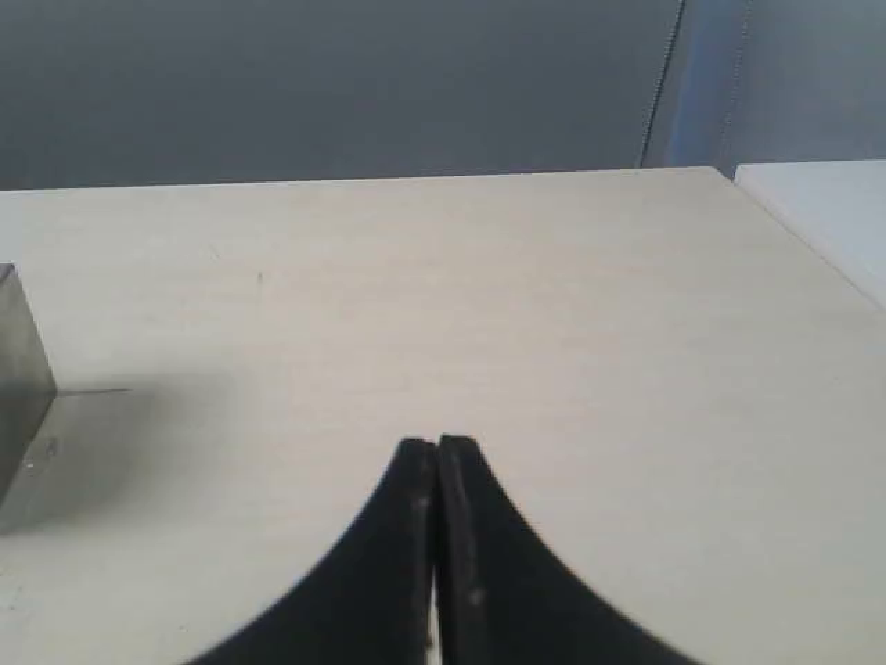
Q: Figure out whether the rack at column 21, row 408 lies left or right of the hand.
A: Left.
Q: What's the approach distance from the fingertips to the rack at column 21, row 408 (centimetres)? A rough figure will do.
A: 21cm.
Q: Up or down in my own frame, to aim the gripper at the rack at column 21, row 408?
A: Down.
